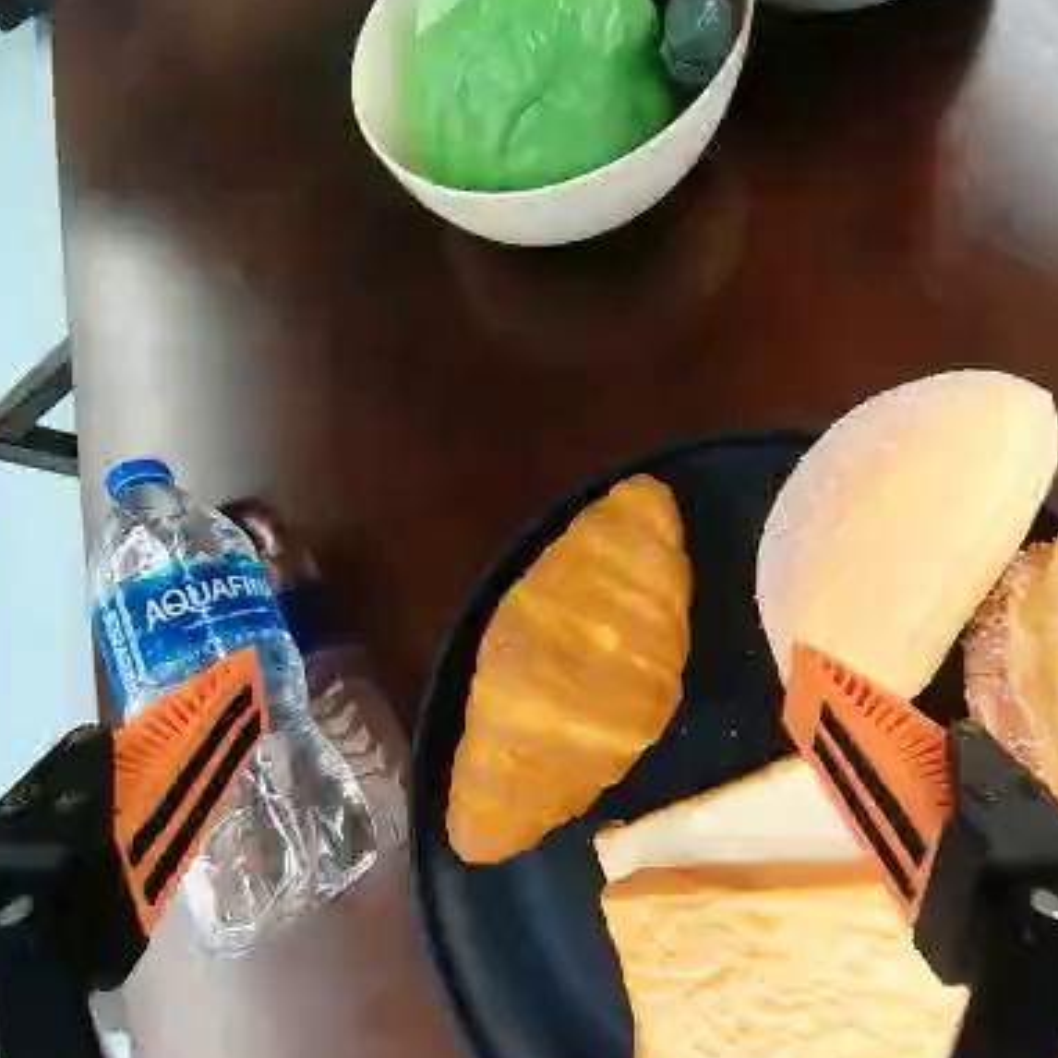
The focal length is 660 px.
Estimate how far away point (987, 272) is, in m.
0.251
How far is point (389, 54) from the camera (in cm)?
28.6
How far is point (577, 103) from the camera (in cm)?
23.3
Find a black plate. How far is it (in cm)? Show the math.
Position in the image: (513, 931)
Endpoints: (476, 1052), (721, 438)
Size in the image = √((721 − 476)² + (1052 − 438)²) = 661 px
Real size ≈ 22.7 cm
Depth = focal length × real size ÷ size in the image = 660 × 22.7 ÷ 661 = 22.7 cm
